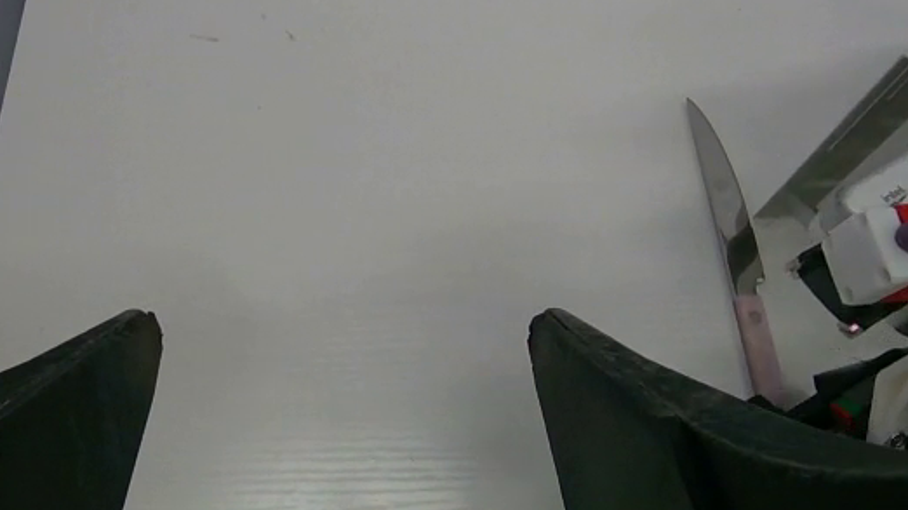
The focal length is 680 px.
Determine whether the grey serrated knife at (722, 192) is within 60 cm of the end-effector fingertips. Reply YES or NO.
YES.
